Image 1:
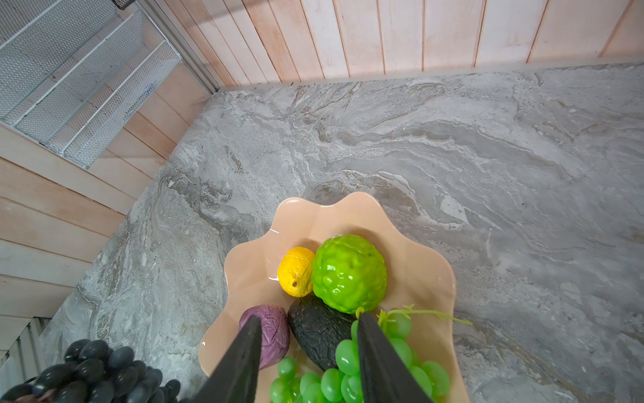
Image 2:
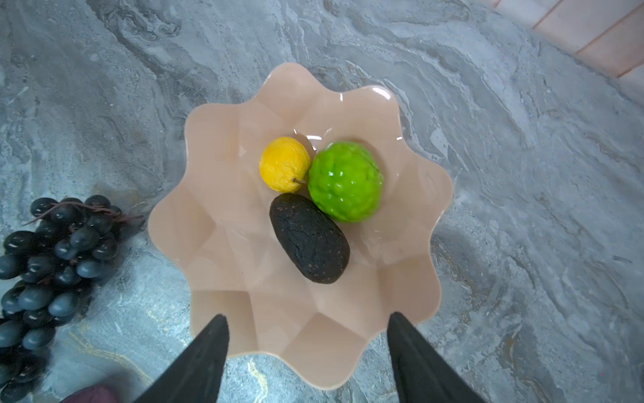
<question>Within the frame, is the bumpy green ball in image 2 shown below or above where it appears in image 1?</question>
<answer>above</answer>
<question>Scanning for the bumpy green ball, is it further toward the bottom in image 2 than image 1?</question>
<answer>no</answer>
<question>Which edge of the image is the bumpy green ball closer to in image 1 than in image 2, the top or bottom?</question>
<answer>bottom</answer>
